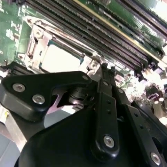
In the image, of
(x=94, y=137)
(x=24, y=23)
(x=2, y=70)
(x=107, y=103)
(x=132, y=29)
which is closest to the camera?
(x=94, y=137)

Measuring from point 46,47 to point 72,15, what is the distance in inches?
1.88

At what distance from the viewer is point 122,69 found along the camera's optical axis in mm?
163

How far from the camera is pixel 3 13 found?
0.478ft

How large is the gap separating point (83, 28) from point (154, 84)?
11.1cm

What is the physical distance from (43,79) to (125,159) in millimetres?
67

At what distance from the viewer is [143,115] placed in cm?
10.5

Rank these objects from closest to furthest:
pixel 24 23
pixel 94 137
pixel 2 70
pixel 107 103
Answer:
pixel 94 137
pixel 107 103
pixel 24 23
pixel 2 70

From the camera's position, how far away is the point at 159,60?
0.111 metres

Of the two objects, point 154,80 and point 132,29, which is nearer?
point 132,29

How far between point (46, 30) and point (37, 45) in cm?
2.2

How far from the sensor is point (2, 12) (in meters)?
0.145

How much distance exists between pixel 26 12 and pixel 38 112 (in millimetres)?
113

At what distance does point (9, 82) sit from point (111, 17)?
0.322ft

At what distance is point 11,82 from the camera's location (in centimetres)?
7.8

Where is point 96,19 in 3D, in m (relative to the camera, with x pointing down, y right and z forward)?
(-0.059, 0.012, 0.125)

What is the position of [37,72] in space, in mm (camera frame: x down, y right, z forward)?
(-15, -63, 195)

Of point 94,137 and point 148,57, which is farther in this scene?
point 148,57

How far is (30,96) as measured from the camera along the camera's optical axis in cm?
7.5

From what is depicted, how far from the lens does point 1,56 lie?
0.191m

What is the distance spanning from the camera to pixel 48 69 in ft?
0.587

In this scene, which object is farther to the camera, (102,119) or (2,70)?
(2,70)

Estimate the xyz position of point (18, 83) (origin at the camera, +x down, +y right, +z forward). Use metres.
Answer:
(0.000, -0.036, 0.079)
